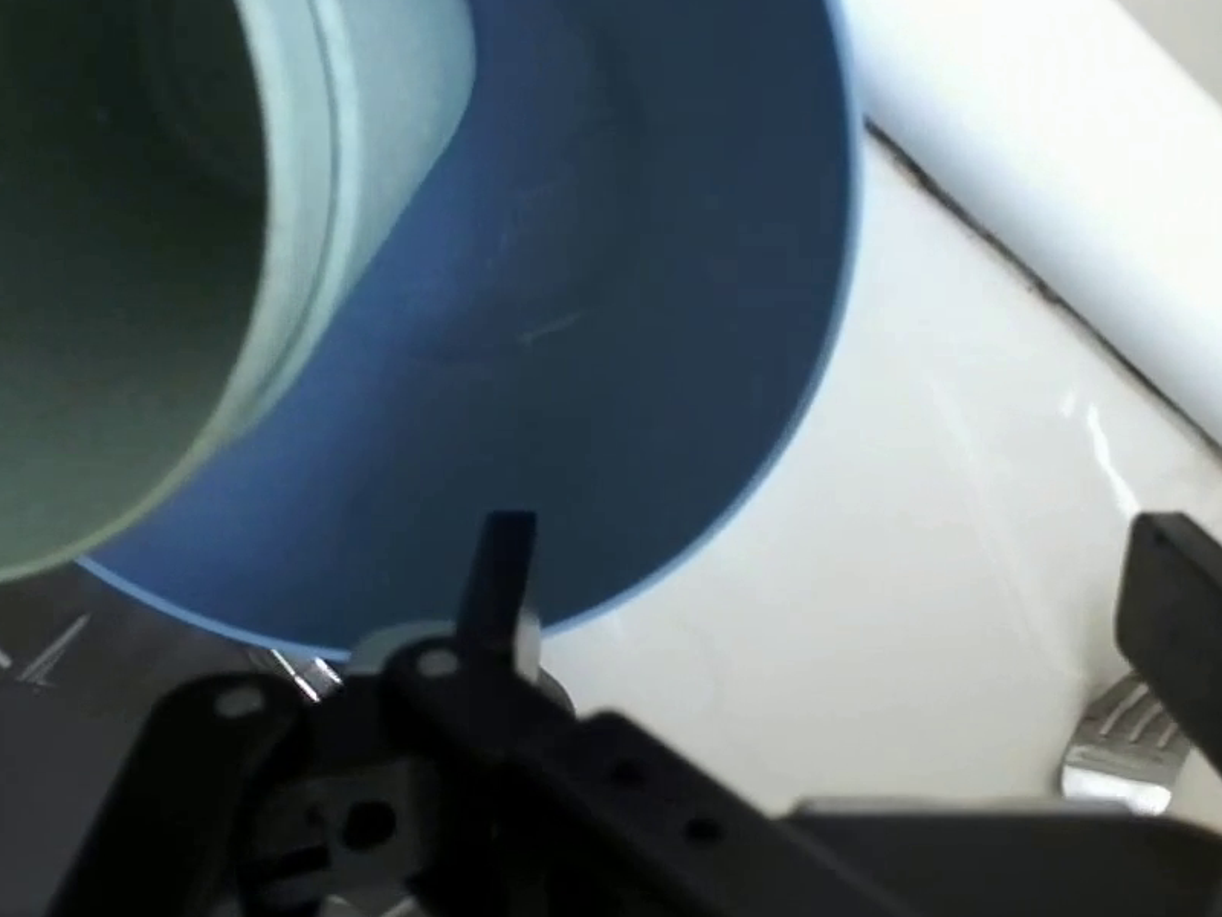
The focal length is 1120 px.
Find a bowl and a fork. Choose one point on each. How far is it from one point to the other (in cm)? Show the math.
Bowl: pixel (646, 327), depth ≈ 22.4 cm
Fork: pixel (1128, 737), depth ≈ 26.4 cm
Gap in the image plane ≈ 14.7 cm
Depth gap = 26.4 - 22.4 = 4.0 cm
Distance = sqrt(gap in the image plane^2 + depth gap^2) = sqrt(14.7^2 + 4.0^2) = 15.2 cm
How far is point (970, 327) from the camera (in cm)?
23.7
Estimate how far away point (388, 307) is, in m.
0.249
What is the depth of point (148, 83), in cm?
21.8
